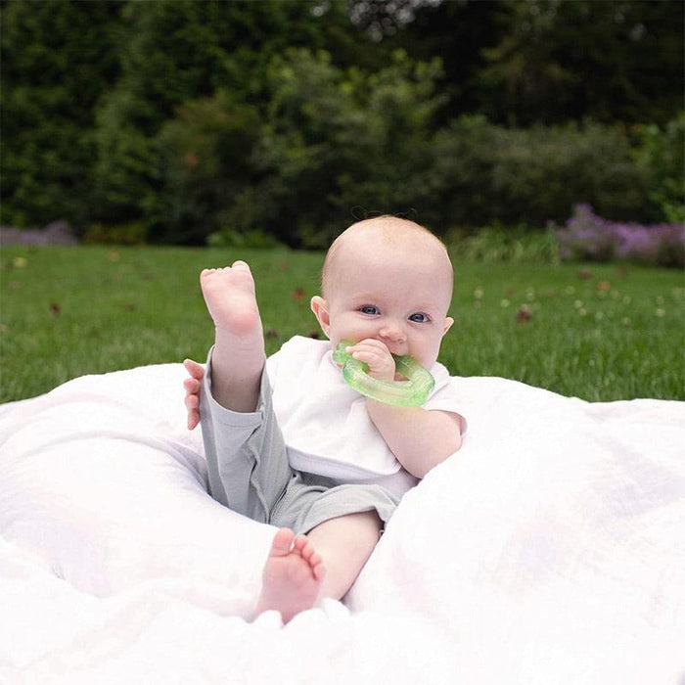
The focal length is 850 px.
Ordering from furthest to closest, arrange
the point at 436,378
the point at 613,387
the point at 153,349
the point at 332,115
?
the point at 332,115 → the point at 153,349 → the point at 613,387 → the point at 436,378

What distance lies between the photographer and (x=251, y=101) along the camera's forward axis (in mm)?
16703

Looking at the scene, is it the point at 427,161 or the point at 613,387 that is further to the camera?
the point at 427,161

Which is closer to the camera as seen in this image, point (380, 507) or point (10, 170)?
point (380, 507)

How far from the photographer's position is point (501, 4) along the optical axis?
795 inches

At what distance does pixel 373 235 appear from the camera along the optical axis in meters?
2.20

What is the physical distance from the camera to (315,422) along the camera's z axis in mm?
2295

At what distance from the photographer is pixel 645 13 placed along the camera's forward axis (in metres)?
19.6

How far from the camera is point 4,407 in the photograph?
9.94 feet

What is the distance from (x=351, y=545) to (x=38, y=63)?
60.9 ft

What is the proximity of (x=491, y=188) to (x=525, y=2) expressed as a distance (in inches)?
280

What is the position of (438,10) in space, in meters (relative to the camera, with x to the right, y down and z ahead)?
(2.41, -8.30, 21.23)

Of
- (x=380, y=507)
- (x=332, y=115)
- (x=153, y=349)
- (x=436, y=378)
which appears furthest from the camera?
(x=332, y=115)

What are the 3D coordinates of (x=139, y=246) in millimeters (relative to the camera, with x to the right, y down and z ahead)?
(-3742, -1776, 15664)

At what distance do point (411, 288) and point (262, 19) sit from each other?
16.0 meters

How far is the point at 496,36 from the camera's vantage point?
20859 millimetres

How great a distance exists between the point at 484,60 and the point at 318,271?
780 inches

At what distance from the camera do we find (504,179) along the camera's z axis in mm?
13188

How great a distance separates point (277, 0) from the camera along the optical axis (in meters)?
16.6

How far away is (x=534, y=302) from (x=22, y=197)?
13.6 m

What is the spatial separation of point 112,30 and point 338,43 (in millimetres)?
4897

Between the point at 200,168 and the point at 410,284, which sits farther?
the point at 200,168

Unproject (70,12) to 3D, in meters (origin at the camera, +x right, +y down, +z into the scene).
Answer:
(-5.78, -7.02, 18.08)
